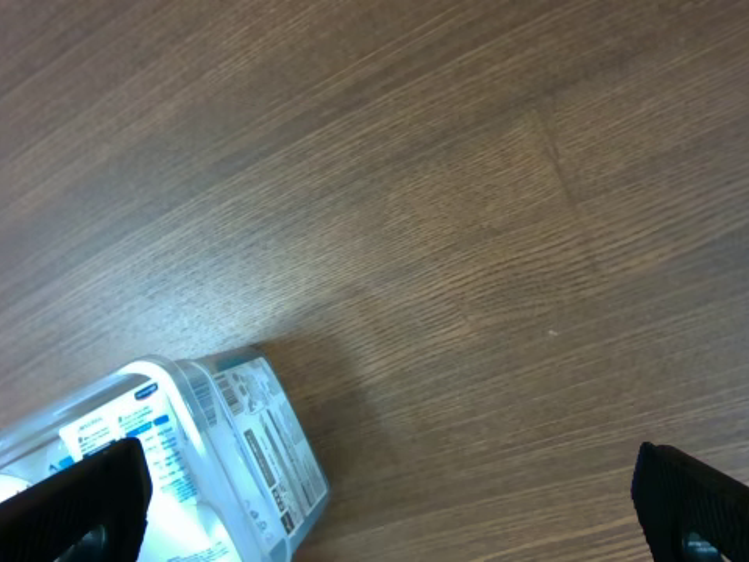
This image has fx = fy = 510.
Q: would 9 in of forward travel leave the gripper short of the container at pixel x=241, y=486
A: No.
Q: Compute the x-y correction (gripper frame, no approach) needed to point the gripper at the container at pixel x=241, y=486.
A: Left by 7.8 cm / down by 11.7 cm.
